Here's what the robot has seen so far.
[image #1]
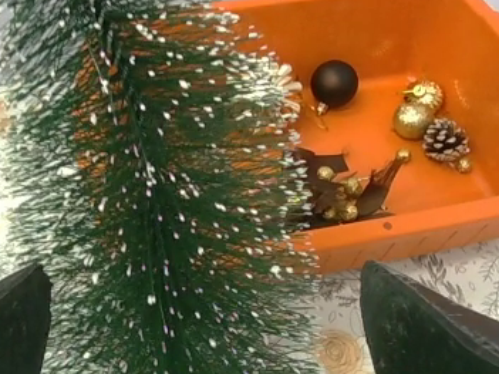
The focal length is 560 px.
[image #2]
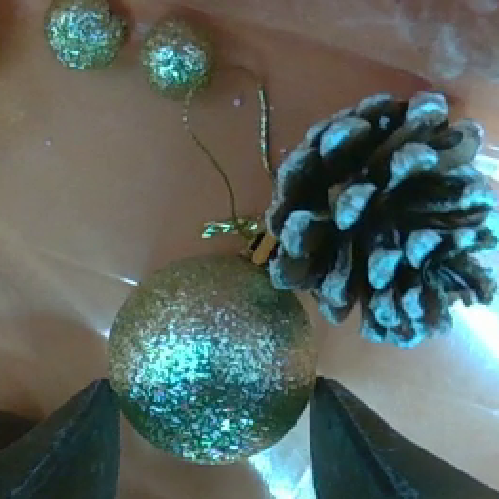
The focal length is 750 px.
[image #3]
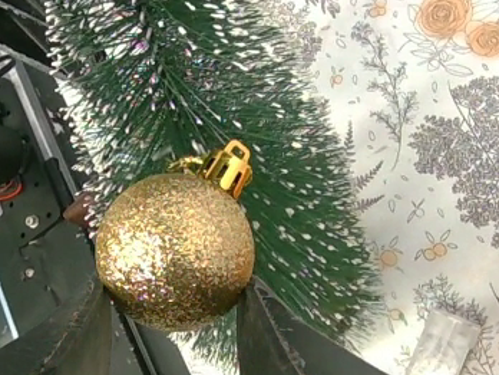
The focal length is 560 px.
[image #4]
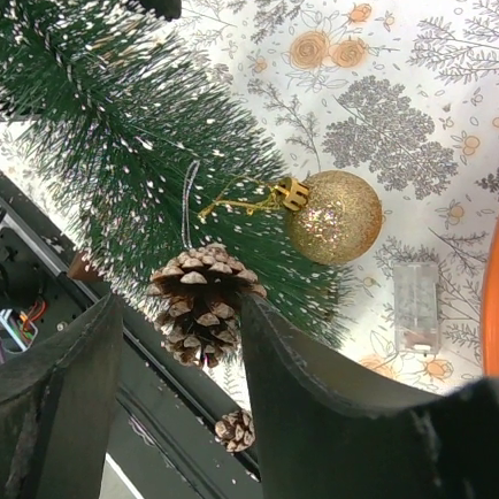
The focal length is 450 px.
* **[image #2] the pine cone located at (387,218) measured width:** 0.037 metres
